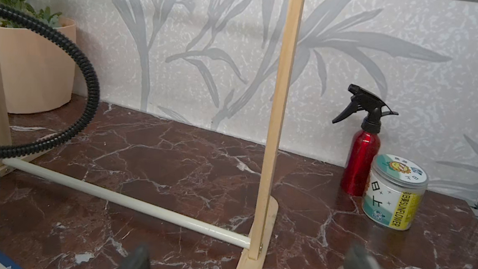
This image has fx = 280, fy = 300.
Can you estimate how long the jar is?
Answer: ~0.108 m.
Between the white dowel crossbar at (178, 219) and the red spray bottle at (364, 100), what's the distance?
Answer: ~0.347 m.
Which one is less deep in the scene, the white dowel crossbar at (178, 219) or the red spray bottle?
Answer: The white dowel crossbar.
